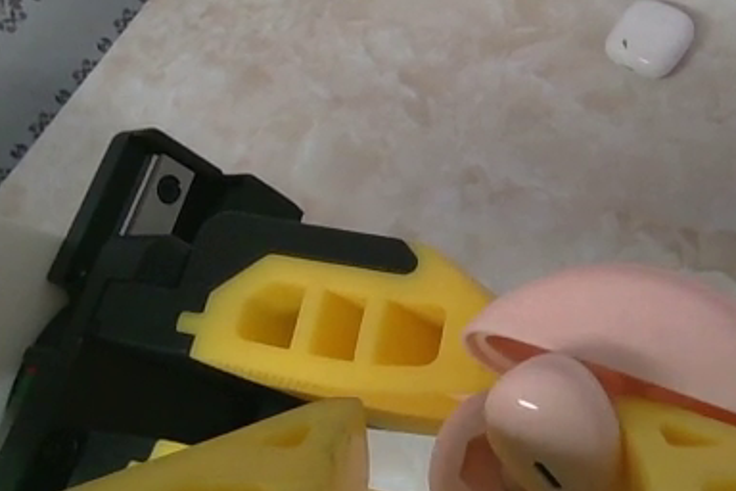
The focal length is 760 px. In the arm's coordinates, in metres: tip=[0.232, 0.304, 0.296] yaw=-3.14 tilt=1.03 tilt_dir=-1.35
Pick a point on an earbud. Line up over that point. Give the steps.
Earbud: at (551, 419)
Where the gripper would land: (506, 445)
Offset right in the picture ~ 0.012 m
Offset up in the picture ~ -0.002 m
Picture right, in the arm's axes = (cos(yaw), sin(yaw)) = (cos(-3.14), sin(-3.14)) = (-1.000, -0.002)
Picture up, in the arm's axes = (-sin(yaw), cos(yaw)) = (0.002, -1.000)
Move = offset right * picture right + offset up * picture up = 0.012 * (-1.000, -0.002) + (-0.002) * (0.002, -1.000) = (-0.012, 0.002) m
Target = tip + move = (0.232, 0.304) + (-0.012, 0.002) = (0.220, 0.306) m
Distance to move = sqrt((-0.012)**2 + 0.002**2) = 0.012 m
Lined up before moving (within 0.02 m)? 0.012 < 0.02, so yes
